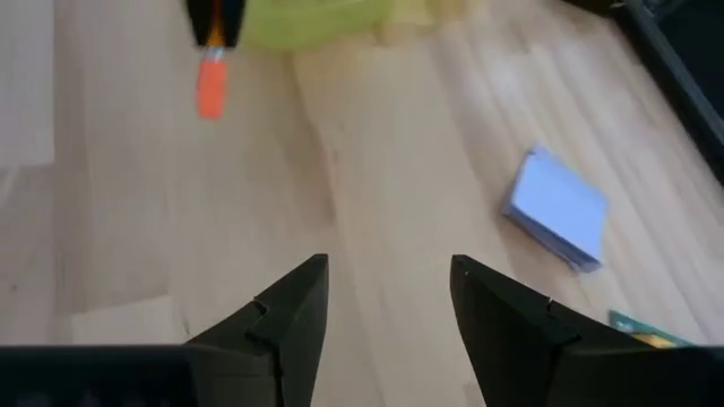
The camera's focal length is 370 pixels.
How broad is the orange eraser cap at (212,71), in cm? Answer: 1.0 cm.
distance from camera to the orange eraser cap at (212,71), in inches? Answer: 5.7 in.
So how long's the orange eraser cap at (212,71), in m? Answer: 0.025 m.
